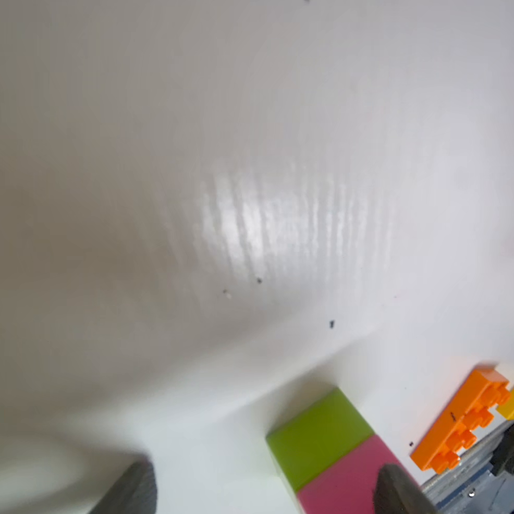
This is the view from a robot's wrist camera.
the lime square brick at (327, 429) longest visible dimension: 3.0 centimetres
